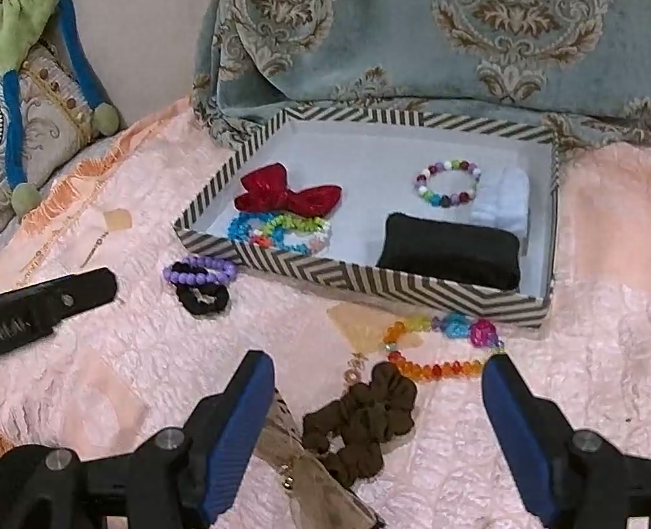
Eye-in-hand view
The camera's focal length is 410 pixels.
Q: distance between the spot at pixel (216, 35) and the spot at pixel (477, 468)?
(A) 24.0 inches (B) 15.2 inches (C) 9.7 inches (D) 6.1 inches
(A)
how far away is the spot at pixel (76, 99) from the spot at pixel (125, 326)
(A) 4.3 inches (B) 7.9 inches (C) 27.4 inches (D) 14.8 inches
(C)
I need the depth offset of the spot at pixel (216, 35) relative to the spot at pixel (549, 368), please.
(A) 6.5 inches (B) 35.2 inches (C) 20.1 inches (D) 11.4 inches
(D)
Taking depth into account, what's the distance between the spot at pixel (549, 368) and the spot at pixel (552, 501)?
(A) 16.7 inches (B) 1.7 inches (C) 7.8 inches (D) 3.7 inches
(C)
